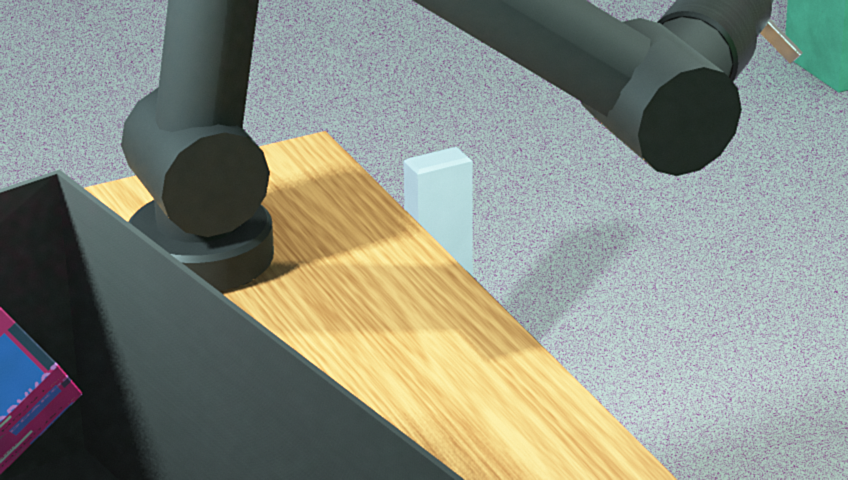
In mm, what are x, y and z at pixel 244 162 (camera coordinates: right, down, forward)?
(-135, -58, 1854)

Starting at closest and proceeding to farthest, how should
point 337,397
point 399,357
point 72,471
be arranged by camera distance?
point 337,397
point 72,471
point 399,357

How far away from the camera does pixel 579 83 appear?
1.799 m

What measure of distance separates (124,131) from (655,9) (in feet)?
7.161

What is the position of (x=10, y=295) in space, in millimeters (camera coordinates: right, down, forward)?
(-272, 36, 1615)

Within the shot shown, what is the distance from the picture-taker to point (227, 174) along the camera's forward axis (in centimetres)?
185.2

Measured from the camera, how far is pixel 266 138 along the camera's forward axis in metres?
3.607

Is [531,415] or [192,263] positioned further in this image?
[192,263]

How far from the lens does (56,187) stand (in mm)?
1603

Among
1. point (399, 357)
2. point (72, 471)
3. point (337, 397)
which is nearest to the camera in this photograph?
point (337, 397)

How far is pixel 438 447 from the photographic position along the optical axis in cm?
170.7

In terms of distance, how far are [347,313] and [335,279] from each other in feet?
0.169

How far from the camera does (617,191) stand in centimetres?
345.3

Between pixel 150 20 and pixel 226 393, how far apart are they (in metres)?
2.537

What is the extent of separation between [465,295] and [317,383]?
50.2 centimetres

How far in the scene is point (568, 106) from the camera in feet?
12.086

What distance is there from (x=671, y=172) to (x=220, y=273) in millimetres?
353

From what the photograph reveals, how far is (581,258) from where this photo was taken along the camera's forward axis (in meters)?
3.294

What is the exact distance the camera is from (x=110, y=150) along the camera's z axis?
140.98 inches

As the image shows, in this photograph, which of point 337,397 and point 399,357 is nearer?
point 337,397

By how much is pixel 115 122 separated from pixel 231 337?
223.4 centimetres

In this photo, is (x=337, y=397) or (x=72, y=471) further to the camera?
(x=72, y=471)

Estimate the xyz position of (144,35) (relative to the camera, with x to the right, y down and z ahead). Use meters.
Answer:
(-0.446, -0.326, 3.920)
